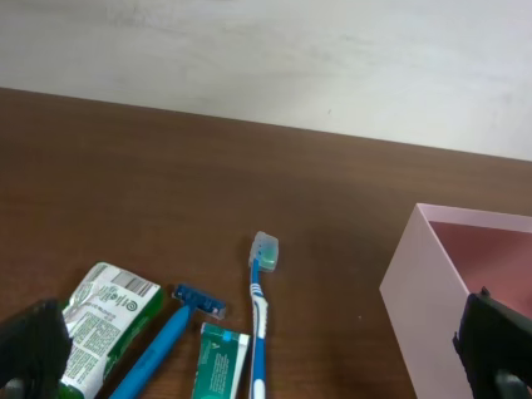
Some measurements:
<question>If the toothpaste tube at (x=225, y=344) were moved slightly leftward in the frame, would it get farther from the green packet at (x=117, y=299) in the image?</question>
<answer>No.</answer>
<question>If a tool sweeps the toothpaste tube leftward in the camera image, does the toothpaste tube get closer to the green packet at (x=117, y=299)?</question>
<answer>Yes.</answer>
